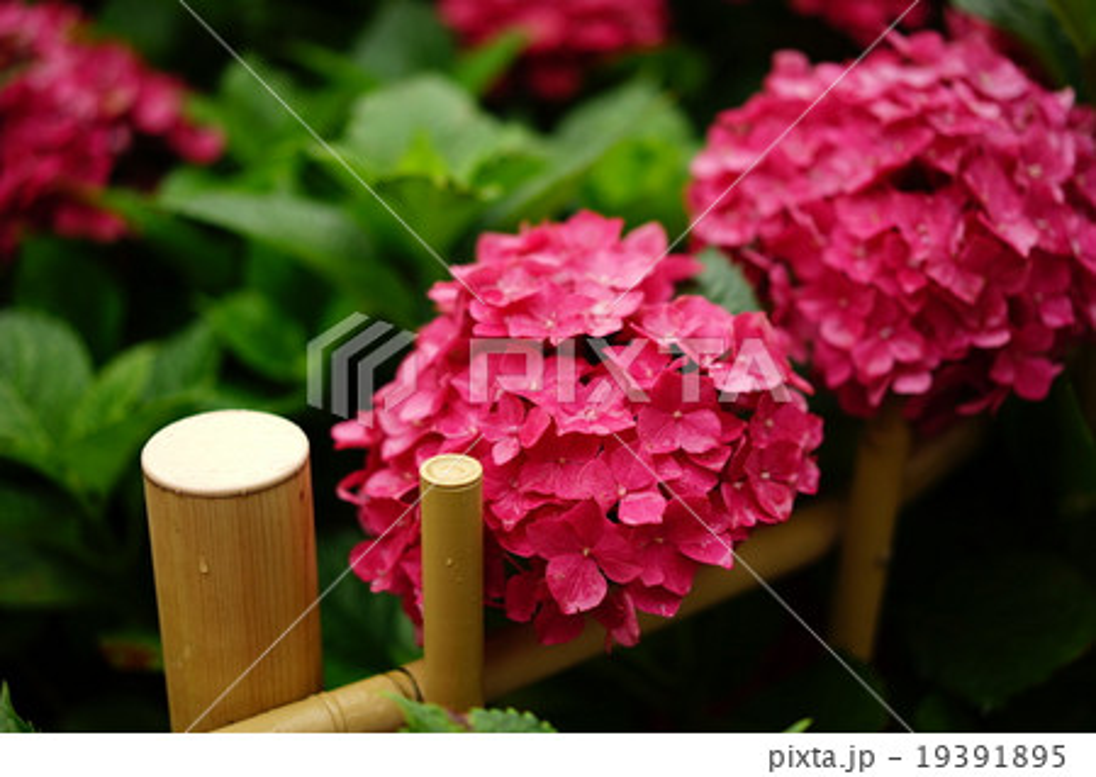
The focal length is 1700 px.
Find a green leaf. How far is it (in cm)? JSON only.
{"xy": [308, 242], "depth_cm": 75.6}
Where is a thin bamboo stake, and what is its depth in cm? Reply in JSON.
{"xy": [551, 658], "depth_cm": 63.7}
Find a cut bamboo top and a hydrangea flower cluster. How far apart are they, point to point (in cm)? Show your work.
Cut bamboo top: pixel (225, 454), depth ~ 57.1 cm
Hydrangea flower cluster: pixel (583, 427), depth ~ 57.2 cm
Offset in the image plane ~ 12.1 cm
Depth offset = 57.2 - 57.1 = 0.1 cm
Total distance = sqrt(offset in the image plane**2 + depth offset**2) = sqrt(12.1**2 + 0.1**2) = 12.1 cm
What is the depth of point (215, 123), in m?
0.979
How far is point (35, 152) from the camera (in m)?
0.902
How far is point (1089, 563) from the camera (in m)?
0.762
